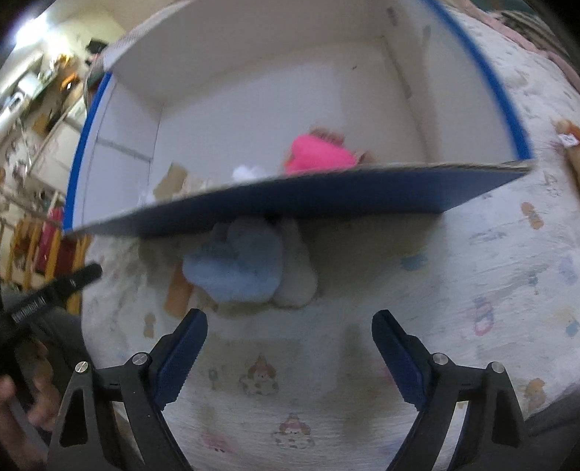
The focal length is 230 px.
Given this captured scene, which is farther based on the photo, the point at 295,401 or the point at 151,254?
the point at 151,254

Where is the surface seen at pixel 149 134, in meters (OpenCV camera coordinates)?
(-0.201, -0.149, 0.259)

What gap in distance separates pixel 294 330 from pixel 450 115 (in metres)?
0.175

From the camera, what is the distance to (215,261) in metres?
0.131

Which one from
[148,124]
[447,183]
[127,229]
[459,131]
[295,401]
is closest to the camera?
[447,183]

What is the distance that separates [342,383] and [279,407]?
0.048 meters

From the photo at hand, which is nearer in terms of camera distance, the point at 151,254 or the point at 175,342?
the point at 175,342

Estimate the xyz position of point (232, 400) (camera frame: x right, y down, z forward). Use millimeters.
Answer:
(-44, 124, 136)

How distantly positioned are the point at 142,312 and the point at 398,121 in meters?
0.316

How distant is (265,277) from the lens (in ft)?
0.424

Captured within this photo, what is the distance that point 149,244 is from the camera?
0.231m

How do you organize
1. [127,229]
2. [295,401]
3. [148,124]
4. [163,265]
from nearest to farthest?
[295,401]
[127,229]
[163,265]
[148,124]

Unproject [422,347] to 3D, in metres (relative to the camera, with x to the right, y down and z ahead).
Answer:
(0.053, 0.043, 0.071)

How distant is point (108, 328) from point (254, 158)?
0.280m

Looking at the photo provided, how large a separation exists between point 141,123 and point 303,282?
1.008ft

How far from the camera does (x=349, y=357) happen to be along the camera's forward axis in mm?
128

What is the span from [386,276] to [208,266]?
0.377 feet

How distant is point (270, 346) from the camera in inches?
5.84

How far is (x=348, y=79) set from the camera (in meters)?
0.183

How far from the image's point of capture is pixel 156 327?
7.32 inches

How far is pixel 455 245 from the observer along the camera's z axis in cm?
13.0

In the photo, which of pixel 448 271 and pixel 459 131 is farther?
pixel 448 271

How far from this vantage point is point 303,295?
0.143m
